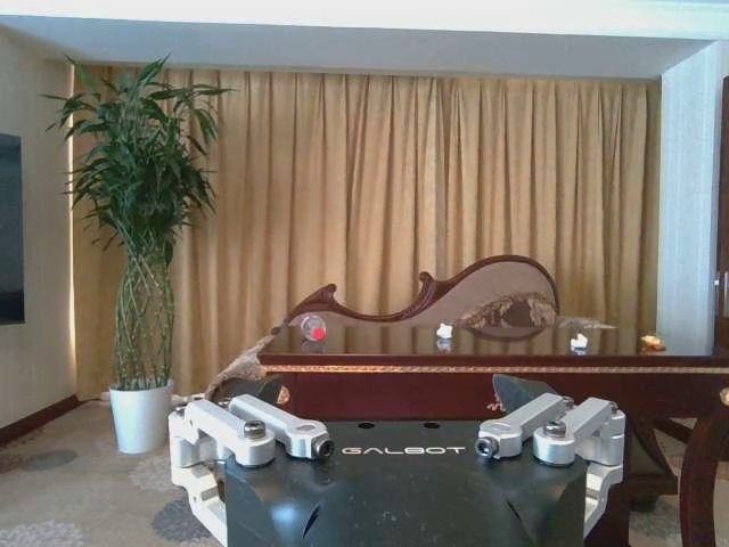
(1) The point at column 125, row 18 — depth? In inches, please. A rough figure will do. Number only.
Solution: 91
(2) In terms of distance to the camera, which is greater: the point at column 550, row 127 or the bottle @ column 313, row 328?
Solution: point at column 550, row 127
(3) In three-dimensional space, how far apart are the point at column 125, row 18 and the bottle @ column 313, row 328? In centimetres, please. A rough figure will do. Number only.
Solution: 219
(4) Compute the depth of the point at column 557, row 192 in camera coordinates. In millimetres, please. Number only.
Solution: 3265
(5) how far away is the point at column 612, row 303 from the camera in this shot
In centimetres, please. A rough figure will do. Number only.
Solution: 329
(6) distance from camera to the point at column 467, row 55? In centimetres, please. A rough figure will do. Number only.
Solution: 269
